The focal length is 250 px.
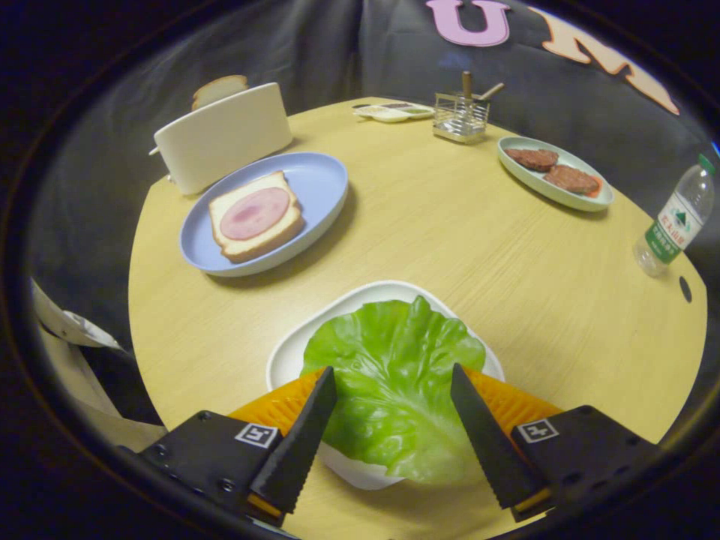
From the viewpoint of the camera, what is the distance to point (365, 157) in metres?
0.344

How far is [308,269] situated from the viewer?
225mm

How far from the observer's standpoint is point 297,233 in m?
0.238

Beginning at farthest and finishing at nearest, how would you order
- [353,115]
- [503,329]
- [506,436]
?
[353,115], [503,329], [506,436]

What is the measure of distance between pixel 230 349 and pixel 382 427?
14.6 centimetres

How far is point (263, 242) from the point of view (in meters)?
0.216

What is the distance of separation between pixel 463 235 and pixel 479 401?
7.15 inches

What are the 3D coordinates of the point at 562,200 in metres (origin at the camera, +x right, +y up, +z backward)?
(0.251, 0.108, -0.223)

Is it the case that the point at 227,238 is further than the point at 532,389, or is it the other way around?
the point at 227,238

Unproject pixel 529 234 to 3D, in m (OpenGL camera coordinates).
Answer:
(0.177, 0.046, -0.214)

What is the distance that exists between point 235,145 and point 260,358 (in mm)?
362

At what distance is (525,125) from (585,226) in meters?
0.454

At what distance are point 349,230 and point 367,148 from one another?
8.50 inches

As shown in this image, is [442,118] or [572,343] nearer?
[572,343]

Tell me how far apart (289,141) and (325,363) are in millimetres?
426

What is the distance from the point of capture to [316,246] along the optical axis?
24.1 centimetres

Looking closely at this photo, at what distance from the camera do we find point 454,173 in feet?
0.962

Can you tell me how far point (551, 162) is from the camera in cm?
27.0

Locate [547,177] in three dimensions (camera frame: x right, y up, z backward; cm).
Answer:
(25.6, 15.7, -24.8)

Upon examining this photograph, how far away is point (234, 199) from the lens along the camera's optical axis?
26.2cm

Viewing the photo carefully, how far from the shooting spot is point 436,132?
362 mm

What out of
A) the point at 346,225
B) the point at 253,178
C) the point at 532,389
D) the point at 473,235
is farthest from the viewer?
the point at 253,178

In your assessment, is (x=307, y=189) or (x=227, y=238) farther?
(x=307, y=189)
